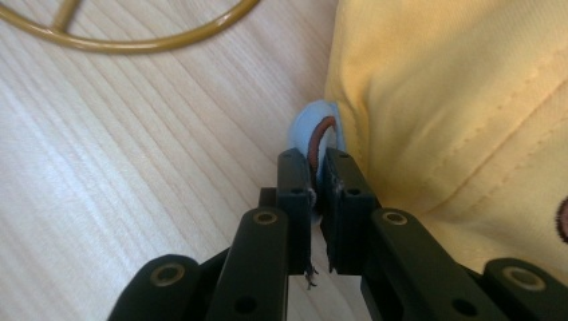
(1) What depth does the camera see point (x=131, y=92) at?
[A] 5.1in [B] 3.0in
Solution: [A]
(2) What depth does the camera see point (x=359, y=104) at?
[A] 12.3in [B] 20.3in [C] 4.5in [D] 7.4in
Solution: [C]
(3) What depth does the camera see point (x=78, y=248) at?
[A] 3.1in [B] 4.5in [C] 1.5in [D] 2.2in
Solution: [B]
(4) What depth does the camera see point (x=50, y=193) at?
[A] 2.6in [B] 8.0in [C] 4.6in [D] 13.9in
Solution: [C]
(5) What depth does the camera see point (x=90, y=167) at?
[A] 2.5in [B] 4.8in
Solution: [B]
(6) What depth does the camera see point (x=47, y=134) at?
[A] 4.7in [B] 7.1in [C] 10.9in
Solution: [A]
